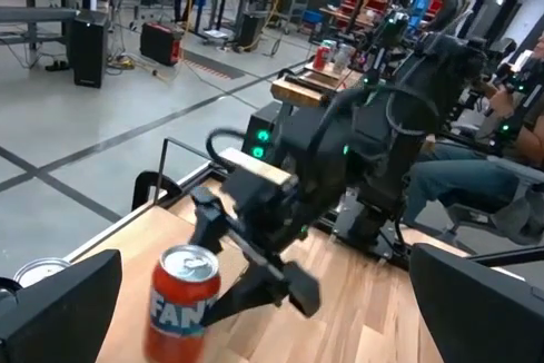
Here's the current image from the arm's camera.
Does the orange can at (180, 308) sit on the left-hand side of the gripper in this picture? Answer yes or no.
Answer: Yes.
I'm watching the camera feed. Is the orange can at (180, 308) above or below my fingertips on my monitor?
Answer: Below.
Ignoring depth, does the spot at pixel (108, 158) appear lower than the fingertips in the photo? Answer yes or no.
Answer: No.
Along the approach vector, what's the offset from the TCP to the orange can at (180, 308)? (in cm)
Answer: About 17.0 centimetres.
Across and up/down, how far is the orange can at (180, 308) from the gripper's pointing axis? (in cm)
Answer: 4.8 centimetres to the left and 14.0 centimetres down.
